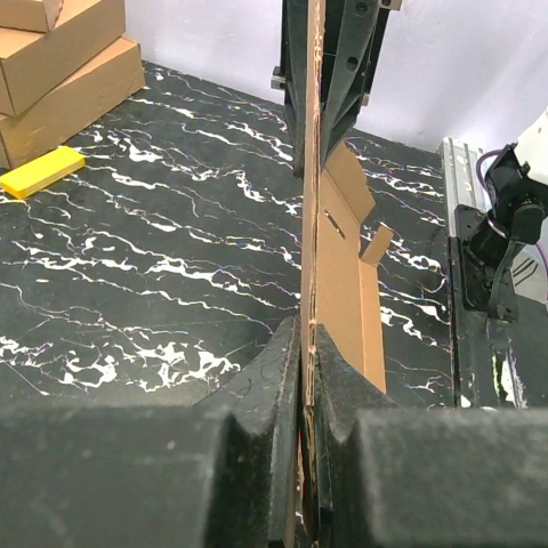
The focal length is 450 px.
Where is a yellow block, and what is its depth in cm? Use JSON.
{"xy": [35, 176], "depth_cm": 47.8}
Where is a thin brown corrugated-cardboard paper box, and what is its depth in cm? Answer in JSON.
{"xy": [10, 142], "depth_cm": 47.2}
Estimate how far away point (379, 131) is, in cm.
78.6
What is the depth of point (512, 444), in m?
0.032
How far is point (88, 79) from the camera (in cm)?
54.9
